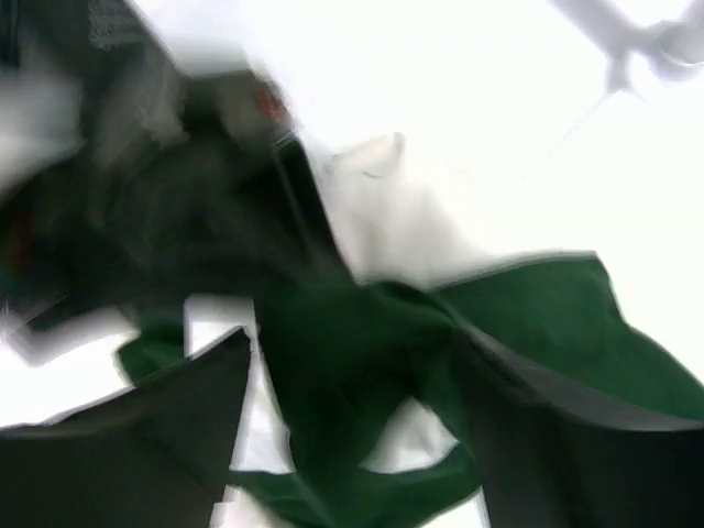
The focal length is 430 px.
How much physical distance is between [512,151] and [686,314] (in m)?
0.15

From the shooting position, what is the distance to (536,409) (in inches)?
3.27

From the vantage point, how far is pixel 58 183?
0.10 m

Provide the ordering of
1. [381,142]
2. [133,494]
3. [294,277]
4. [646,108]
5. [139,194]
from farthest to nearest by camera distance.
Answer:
1. [381,142]
2. [646,108]
3. [294,277]
4. [139,194]
5. [133,494]

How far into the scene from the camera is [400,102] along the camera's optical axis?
1.048ft

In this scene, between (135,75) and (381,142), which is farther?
(381,142)

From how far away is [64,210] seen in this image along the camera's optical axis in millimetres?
100

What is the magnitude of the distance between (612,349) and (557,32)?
0.697ft

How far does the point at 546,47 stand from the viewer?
293 mm

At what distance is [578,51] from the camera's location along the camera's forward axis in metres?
0.29

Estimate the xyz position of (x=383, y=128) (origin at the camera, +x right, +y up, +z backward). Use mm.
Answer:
(19, 103, -322)

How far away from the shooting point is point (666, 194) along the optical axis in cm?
27.1

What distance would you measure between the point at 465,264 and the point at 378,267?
50mm

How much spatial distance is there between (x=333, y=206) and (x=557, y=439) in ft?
0.73

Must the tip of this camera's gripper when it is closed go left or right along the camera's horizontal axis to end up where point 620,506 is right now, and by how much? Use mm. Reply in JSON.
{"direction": "right", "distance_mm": 39}

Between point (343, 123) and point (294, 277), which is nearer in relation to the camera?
point (294, 277)

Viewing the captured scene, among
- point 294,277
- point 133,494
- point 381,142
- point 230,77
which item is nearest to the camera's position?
point 133,494

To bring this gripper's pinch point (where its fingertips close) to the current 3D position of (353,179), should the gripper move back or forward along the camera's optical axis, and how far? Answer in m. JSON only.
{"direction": "forward", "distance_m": 0.147}

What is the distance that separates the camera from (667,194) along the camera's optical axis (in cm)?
27.1

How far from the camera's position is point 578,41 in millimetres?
288

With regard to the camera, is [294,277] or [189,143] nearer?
[189,143]

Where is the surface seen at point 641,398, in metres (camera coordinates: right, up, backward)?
(0.166, -0.077, -0.249)

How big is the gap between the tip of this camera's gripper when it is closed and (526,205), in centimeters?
19.3

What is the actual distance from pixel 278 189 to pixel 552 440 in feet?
0.37

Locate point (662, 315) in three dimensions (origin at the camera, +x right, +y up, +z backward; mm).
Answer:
(193, -30, -270)

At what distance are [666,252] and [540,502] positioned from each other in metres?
0.25

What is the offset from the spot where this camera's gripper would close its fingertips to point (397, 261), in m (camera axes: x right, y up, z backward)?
(0.025, 0.027, -0.104)
